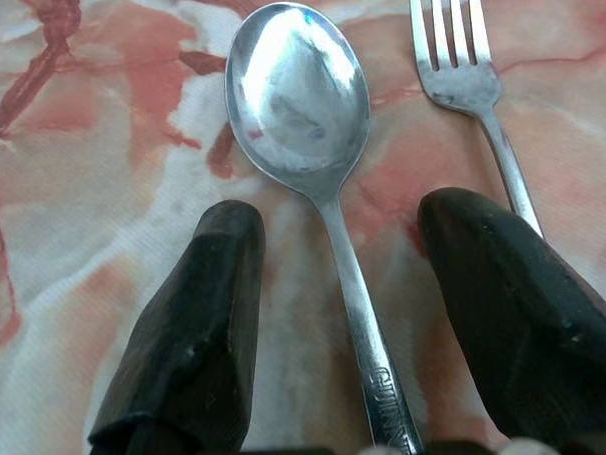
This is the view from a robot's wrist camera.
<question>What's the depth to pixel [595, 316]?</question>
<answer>It's 5.5 cm away.</answer>
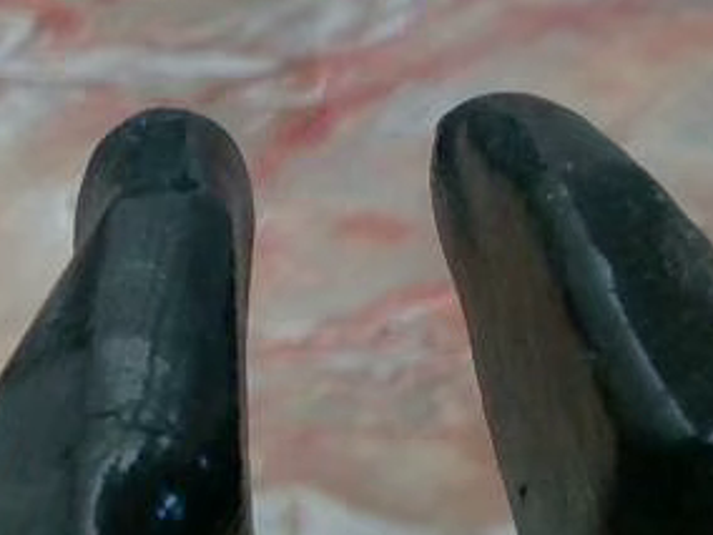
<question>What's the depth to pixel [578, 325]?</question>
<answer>It's 6.9 cm away.</answer>
